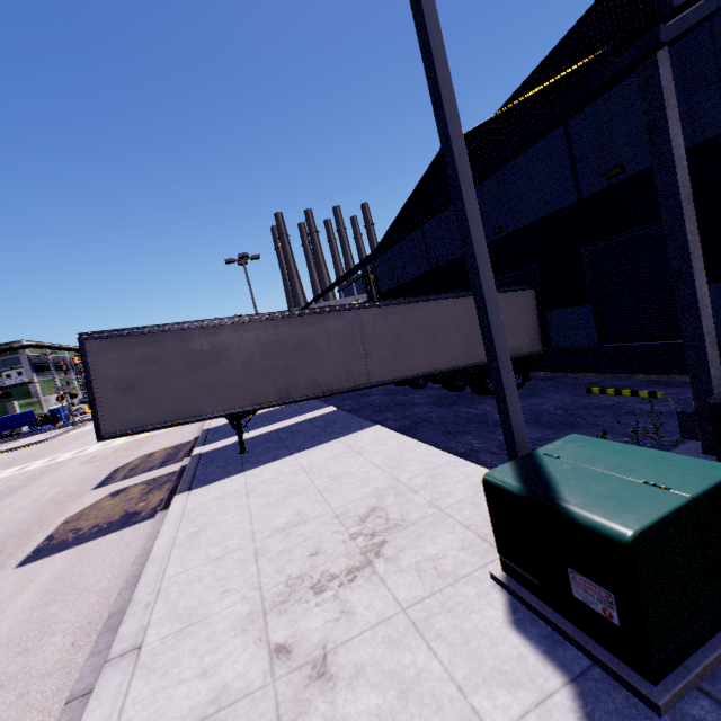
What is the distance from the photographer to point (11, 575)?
691cm

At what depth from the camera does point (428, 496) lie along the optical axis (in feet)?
18.0

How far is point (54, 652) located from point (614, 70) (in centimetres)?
1051

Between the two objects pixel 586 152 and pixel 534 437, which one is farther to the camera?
pixel 586 152

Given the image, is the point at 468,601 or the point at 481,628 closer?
the point at 481,628

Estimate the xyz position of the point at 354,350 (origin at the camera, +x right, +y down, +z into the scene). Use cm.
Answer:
(-20, -31, 1180)

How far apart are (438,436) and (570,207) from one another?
924cm

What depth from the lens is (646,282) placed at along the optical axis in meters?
11.0

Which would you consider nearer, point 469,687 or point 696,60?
point 469,687

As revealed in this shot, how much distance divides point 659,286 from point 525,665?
11955 millimetres

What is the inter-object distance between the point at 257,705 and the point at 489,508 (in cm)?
250

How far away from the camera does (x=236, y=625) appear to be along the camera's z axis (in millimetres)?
3766

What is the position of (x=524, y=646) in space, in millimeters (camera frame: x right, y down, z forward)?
(1274, 2220, 2803)

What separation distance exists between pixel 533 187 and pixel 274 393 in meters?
12.0

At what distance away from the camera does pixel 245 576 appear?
459 cm

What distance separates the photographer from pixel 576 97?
5500 mm

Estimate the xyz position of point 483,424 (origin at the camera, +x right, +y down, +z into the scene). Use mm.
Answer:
(3515, 1814, 10273)

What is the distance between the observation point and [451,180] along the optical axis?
3834 millimetres

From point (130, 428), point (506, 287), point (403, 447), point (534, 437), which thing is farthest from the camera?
point (506, 287)

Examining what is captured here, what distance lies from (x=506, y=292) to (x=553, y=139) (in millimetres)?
5272

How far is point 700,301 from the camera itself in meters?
4.89

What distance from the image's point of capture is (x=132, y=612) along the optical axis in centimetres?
438

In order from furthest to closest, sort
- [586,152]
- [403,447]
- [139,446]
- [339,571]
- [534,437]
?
[139,446], [586,152], [534,437], [403,447], [339,571]
